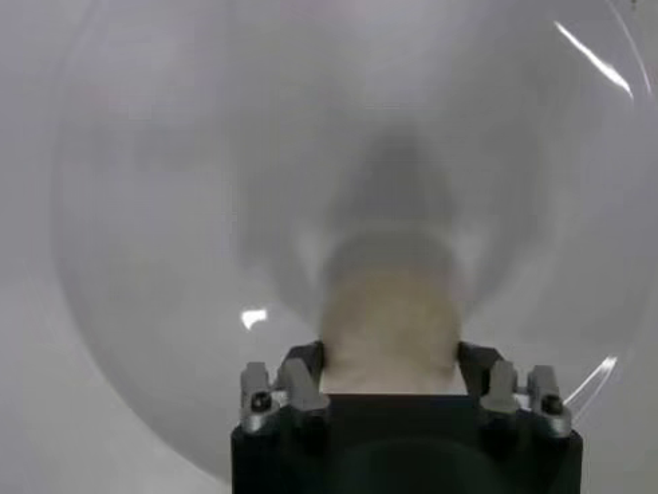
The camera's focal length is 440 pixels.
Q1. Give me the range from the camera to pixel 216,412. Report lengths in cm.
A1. 24.4

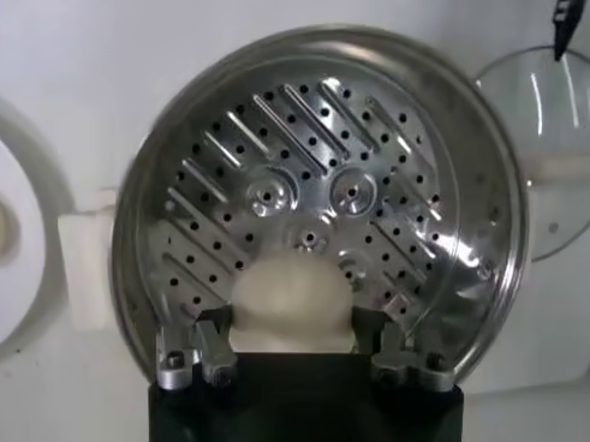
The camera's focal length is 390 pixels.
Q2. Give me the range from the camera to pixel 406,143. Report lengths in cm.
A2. 33.5

